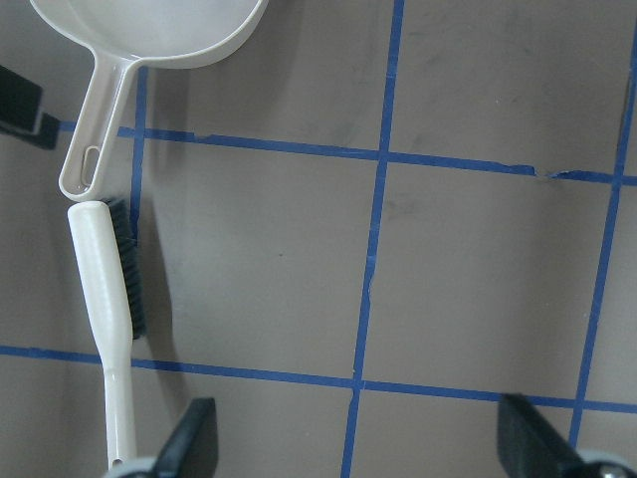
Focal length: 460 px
To reach the brush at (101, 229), how far do I go left or right, up or down, forward or back? Round it.

21 cm left, 4 cm up, 26 cm forward

